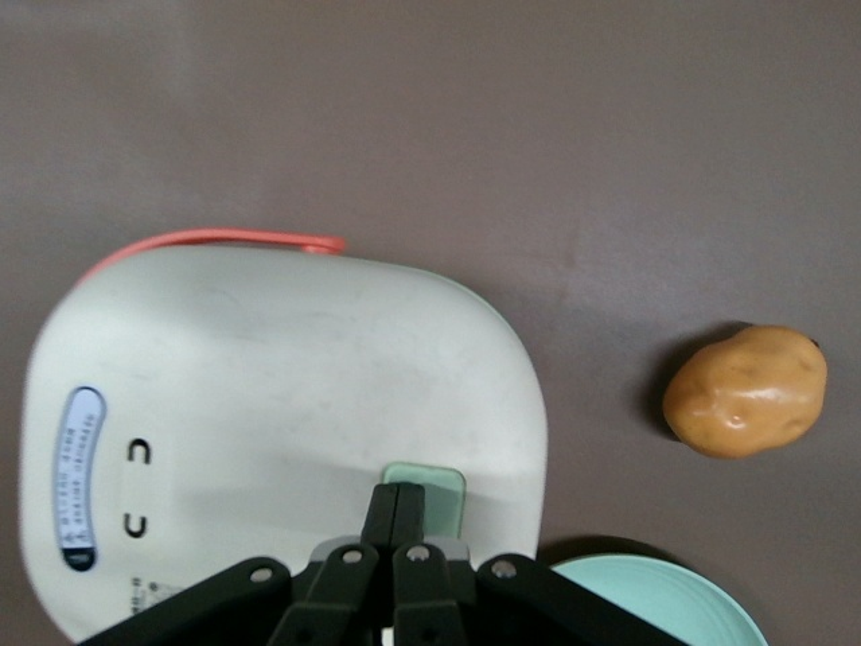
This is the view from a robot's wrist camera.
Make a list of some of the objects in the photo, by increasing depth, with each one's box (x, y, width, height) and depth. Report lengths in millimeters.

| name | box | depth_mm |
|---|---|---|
| white plastic lunch box | [20, 230, 526, 411] | 165 |
| yellow potato | [663, 326, 164, 132] | 279 |
| mint green plate | [553, 554, 214, 92] | 331 |

